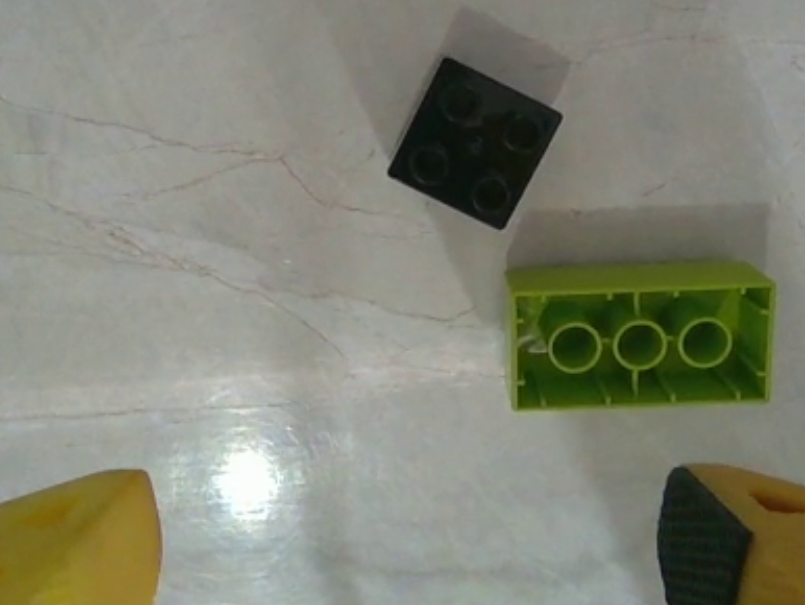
Prompt: Say the lime-green lego @ (641, 332) is blown leftward. Does it drift toward the edge or the middle of the image?
Response: The middle

Prompt: If the black lego @ (476, 140) got shoved away from the lime-green lego @ (641, 332), would it move to the right from the camera's view?
Response: No

